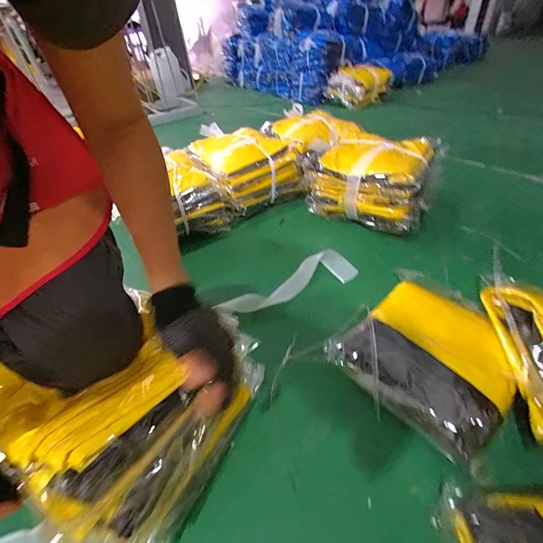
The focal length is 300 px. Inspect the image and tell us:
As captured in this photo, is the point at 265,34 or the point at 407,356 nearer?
the point at 407,356

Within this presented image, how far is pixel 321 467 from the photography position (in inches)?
17.69

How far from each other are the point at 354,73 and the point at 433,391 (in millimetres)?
2082

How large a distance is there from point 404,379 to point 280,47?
2.393m

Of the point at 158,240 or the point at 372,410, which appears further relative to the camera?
the point at 372,410

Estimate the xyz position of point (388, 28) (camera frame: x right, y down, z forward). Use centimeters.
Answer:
(79.7, -165.6, 204.0)

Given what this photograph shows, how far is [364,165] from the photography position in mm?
849

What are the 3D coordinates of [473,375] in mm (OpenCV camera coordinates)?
(303, 155, 448)

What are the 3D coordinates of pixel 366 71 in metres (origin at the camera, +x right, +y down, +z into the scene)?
(0.583, -1.223, 1.834)

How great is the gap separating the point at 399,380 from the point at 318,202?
0.583 meters

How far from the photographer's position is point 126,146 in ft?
1.057

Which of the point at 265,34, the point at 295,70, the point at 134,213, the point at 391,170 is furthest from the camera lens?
the point at 265,34

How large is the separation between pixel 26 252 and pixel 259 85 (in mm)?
2573

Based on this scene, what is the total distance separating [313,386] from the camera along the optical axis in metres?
0.534

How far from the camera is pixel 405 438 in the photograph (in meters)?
0.430

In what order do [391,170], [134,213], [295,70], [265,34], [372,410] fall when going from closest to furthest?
[134,213]
[372,410]
[391,170]
[295,70]
[265,34]

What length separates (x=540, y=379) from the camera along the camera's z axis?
0.412 m

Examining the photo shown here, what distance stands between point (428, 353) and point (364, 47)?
2223mm

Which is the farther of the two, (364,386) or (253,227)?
(253,227)

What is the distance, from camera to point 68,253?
14.26 inches

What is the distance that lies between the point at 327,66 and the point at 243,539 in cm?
225.3

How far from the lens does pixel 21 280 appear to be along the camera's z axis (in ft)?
1.115

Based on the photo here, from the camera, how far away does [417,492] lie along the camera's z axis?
39.3 cm
